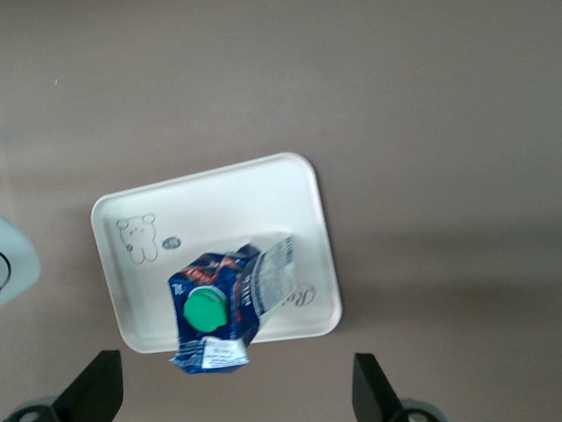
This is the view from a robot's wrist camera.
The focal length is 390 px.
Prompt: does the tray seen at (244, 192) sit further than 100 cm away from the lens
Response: no

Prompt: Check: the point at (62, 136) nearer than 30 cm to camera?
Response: no

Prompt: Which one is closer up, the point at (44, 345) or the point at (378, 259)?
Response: the point at (378, 259)

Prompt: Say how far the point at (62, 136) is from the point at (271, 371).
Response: 42.5 cm

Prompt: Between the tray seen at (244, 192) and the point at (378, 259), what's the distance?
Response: 17.7 cm

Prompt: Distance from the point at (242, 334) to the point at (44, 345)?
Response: 43.7 cm

